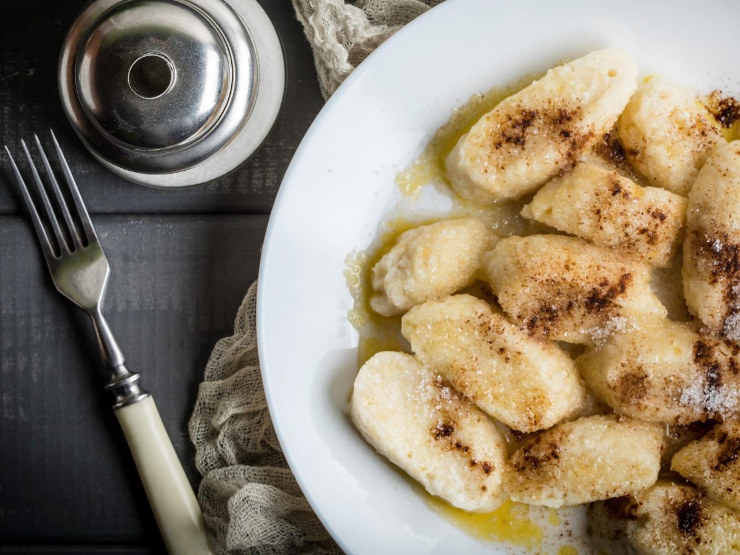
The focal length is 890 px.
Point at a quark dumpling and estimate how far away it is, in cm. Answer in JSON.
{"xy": [541, 128], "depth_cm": 31.6}
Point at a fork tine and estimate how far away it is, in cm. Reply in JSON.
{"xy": [45, 201], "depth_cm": 33.6}
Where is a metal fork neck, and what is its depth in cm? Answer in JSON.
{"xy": [116, 365], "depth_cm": 33.3}
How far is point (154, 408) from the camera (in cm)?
33.4
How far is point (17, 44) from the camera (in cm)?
34.9
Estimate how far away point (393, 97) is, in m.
0.323
